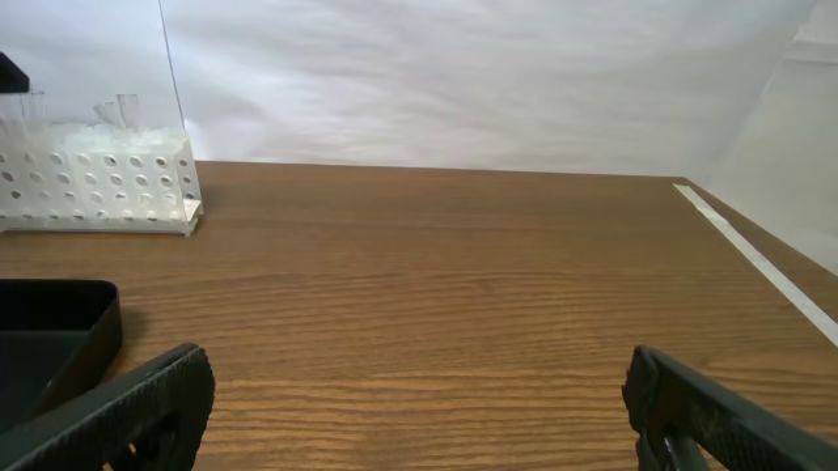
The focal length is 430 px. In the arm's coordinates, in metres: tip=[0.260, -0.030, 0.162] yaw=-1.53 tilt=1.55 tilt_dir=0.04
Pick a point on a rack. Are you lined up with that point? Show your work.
Rack: pixel (98, 185)
Spot straight below the gripper: below the image
Offset right in the image ≈ -0.299 m
Offset up in the image ≈ 0.295 m
Image right, in the arm's axes = (cos(yaw), sin(yaw)) = (cos(-1.53), sin(-1.53)) = (0.041, -0.999)
Image up, in the arm's axes = (-sin(yaw), cos(yaw)) = (0.999, 0.041)
Move = offset right × image right + offset up × image up = -0.299 × (0.041, -0.999) + 0.295 × (0.999, 0.041) = (0.282, 0.311) m
Goal = tip + move = (0.260, -0.030) + (0.282, 0.311) = (0.542, 0.281) m
Distance to move = √(0.282² + 0.311²) = 0.420 m
Lined up (within 0.02 m)? 0.420 ≥ 0.02, so no
